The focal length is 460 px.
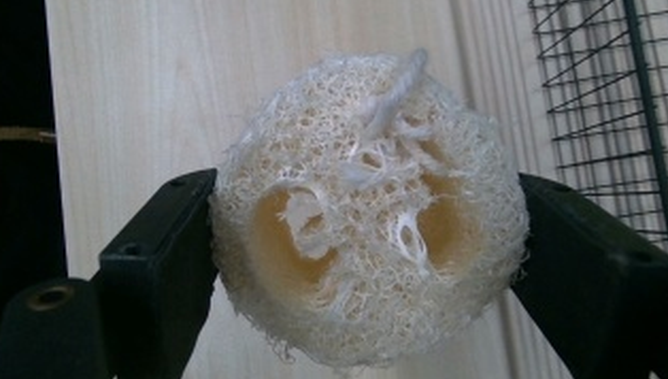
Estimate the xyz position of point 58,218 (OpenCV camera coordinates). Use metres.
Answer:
(-0.202, 0.021, 0.331)

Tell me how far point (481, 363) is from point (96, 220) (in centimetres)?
19.9

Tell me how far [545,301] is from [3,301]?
35.7cm

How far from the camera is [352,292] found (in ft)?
0.261

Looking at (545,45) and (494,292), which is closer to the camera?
(494,292)

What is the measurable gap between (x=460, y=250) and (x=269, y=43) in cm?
17.9

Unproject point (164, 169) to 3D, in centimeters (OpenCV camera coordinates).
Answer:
(-8.5, -1.0, 23.0)

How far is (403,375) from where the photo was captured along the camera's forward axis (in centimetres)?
22.2

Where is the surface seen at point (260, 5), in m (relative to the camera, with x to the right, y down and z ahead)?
(-0.038, -0.095, 0.232)

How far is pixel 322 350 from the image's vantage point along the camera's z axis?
0.083 metres

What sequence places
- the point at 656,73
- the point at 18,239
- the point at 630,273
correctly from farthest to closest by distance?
the point at 18,239 → the point at 656,73 → the point at 630,273

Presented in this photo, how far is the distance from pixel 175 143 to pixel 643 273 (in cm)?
20.8

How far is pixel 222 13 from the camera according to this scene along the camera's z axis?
232mm

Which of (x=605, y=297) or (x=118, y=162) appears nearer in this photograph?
(x=605, y=297)

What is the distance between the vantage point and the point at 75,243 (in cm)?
23.0

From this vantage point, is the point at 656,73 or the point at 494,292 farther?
the point at 656,73

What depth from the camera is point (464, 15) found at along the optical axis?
22.7 cm

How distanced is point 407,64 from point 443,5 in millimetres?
168

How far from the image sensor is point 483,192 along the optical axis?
8.2 centimetres

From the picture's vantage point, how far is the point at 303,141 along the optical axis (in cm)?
7.9

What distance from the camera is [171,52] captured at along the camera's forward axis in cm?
23.3

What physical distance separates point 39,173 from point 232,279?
0.321m

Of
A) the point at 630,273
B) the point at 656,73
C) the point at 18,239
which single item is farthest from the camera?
the point at 18,239
